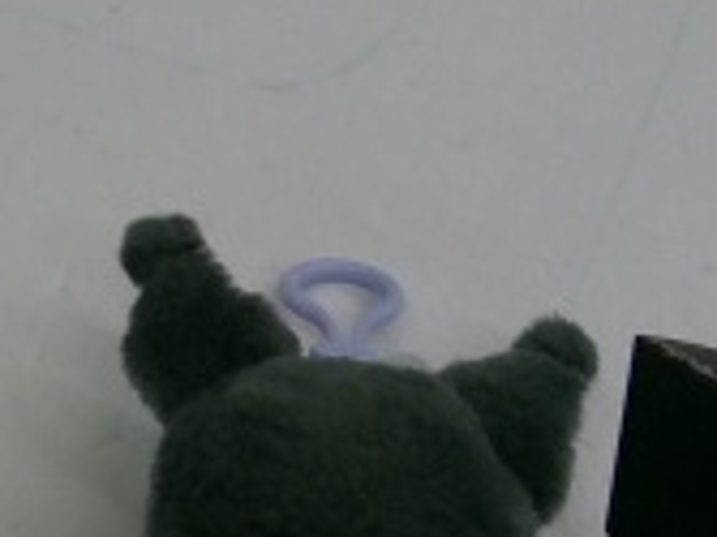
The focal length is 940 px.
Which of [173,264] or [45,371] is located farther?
[45,371]

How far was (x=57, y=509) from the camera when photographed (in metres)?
0.178

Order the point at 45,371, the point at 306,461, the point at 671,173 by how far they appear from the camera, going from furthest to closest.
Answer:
1. the point at 671,173
2. the point at 45,371
3. the point at 306,461

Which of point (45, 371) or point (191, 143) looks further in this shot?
point (191, 143)

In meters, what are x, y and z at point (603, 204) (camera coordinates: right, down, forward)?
(0.057, -0.015, 0.241)

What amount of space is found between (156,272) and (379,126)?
0.334 ft

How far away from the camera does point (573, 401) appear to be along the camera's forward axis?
178mm

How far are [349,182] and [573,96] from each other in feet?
0.217

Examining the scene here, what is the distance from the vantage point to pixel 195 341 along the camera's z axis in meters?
0.158

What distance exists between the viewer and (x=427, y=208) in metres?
0.236

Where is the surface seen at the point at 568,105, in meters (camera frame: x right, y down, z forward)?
(0.053, -0.042, 0.261)

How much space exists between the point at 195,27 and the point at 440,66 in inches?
2.72

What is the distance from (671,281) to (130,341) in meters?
0.128

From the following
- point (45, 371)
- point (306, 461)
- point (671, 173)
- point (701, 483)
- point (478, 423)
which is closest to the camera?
point (701, 483)

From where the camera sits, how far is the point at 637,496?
10.3 cm

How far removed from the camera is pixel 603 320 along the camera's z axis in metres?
0.220

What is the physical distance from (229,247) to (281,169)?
28mm

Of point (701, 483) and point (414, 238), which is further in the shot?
point (414, 238)

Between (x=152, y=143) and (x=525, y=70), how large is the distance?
0.335 ft

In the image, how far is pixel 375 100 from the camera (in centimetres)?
25.7

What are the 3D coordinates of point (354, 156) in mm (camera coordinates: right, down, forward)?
(-2, -28, 244)

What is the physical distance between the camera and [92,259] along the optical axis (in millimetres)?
217

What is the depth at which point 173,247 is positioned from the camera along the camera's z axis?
0.170 meters
